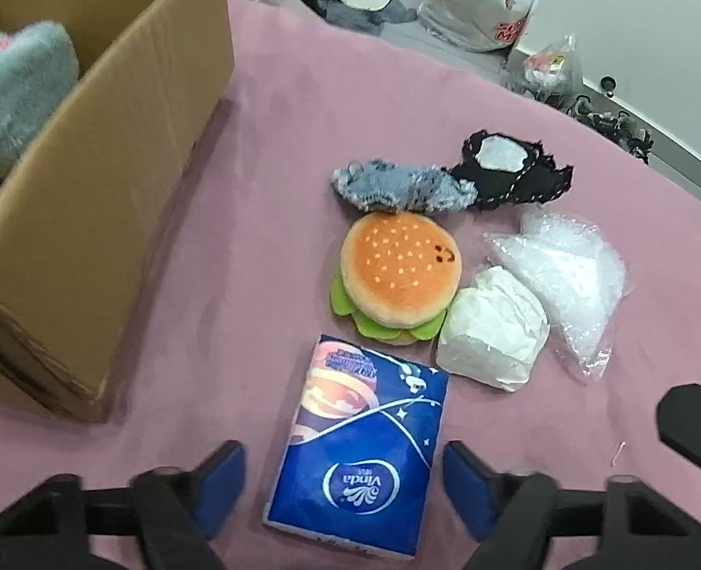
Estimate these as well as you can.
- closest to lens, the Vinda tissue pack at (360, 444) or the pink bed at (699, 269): Vinda tissue pack
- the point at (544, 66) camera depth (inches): 35.5
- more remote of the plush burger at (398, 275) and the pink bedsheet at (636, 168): pink bedsheet
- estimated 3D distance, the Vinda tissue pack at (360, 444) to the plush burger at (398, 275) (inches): 2.4
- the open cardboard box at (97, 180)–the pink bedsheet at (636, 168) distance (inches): 12.1
